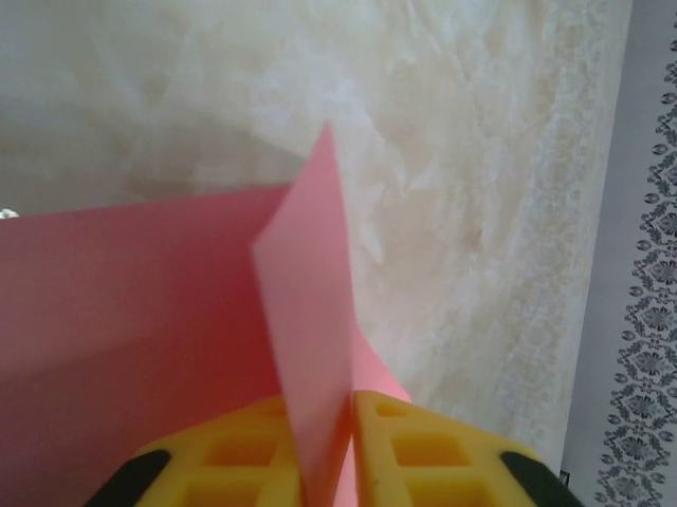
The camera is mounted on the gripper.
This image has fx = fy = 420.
- point x=620, y=185 depth from viewpoint: 51.4 centimeters
- point x=331, y=447 range from camera: 7.6 centimeters
- point x=83, y=176 distance from lens: 6.5 centimeters
- point x=427, y=77 depth value: 14.1 centimeters
